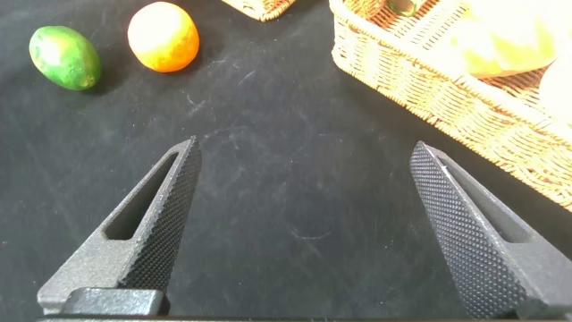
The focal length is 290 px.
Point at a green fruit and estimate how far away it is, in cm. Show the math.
Location: (66, 61)
Edge pixels: (46, 76), (84, 38)
Size in the image = √((84 − 46)² + (76 − 38)²) = 54 px
Actual size ≈ 6.0 cm
Distance = focal length × actual size / size in the image = 290 × 6.0 / 54 = 32.2 cm
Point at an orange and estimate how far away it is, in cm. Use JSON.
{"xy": [162, 31], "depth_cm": 30.0}
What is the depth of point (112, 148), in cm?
31.8
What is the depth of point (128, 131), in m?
0.322
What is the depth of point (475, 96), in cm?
19.9
